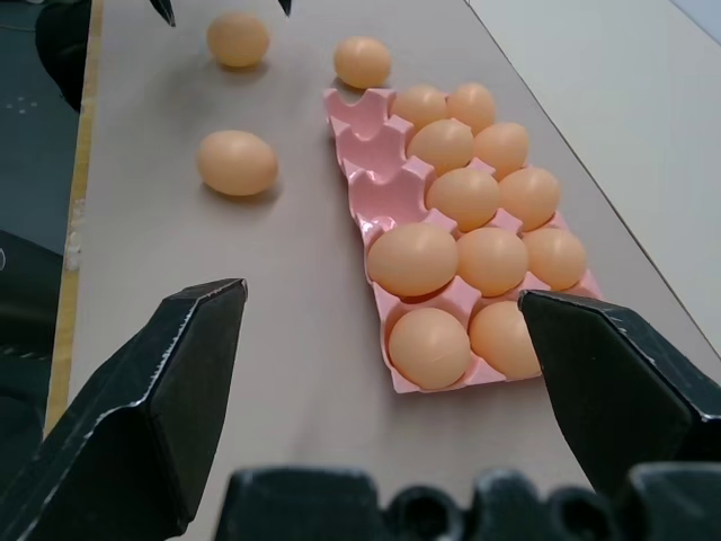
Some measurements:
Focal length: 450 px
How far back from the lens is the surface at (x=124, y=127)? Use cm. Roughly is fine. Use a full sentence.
The distance between the lens and the surface at (x=124, y=127) is 29 centimeters.
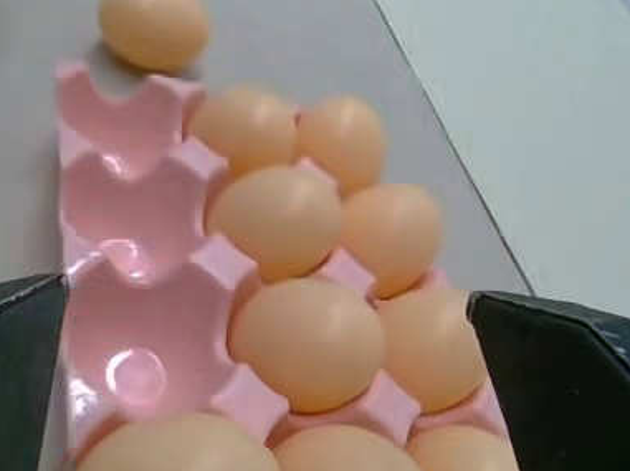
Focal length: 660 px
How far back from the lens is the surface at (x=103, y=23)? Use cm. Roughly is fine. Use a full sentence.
The distance between the lens and the surface at (x=103, y=23) is 27 centimeters.
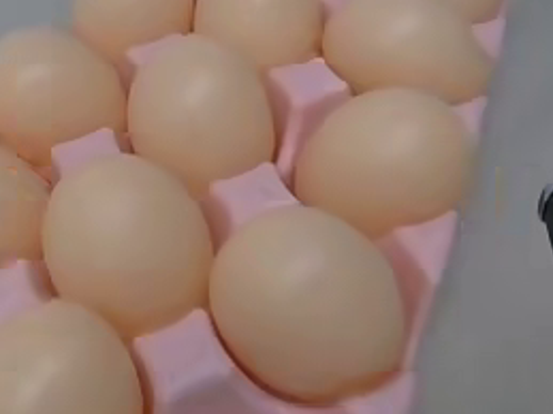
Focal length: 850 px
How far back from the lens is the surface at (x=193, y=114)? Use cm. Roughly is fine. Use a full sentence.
The distance between the lens and the surface at (x=193, y=114) is 21 centimeters.
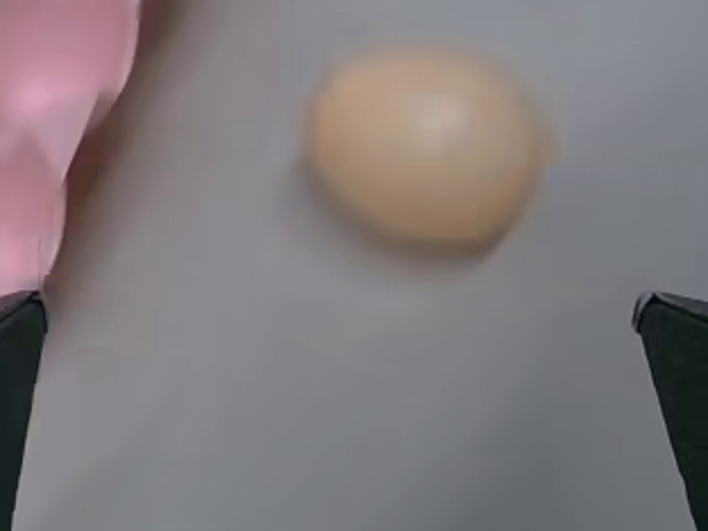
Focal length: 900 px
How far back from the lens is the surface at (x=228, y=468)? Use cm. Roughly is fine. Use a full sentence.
The distance between the lens and the surface at (x=228, y=468) is 16 centimeters.
